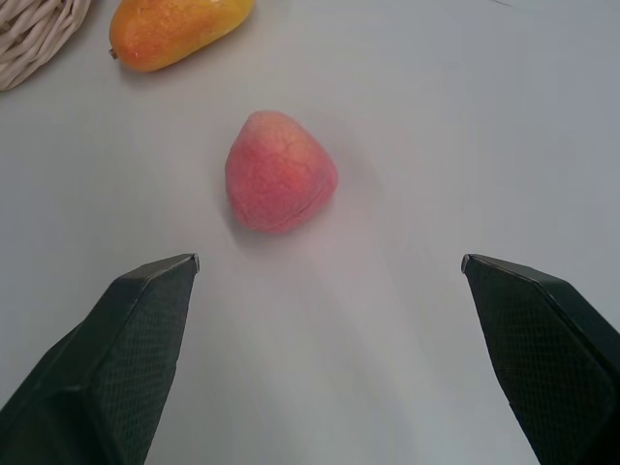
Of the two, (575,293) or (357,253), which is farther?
(357,253)

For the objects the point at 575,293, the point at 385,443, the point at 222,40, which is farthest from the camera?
the point at 222,40

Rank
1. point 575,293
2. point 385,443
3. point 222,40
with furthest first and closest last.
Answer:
point 222,40
point 385,443
point 575,293

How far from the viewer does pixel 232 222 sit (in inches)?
9.03

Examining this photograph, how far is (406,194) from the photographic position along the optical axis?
0.733 ft

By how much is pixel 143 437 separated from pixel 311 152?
0.469 ft

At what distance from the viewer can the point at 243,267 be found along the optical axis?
21.9 centimetres

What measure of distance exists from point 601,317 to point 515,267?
21 millimetres

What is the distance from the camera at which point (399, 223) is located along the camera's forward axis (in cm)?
21.8

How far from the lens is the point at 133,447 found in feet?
0.212

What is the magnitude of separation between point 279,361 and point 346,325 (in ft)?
0.129

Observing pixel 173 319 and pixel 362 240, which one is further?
pixel 362 240

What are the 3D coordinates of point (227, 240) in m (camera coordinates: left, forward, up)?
(0.045, 0.226, -0.005)

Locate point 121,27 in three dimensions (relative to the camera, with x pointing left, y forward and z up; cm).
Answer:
(11.3, 23.4, 12.6)

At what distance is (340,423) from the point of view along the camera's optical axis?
7.32 inches

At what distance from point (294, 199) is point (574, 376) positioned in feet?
0.453

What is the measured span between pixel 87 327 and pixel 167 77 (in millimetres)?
249

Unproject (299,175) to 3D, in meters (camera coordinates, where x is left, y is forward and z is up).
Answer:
(0.002, 0.181, 0.026)

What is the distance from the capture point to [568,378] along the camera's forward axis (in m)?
0.063

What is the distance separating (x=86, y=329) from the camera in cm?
6.1

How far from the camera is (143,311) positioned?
6.9 centimetres

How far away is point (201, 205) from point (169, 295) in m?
0.160

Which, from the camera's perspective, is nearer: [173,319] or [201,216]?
[173,319]
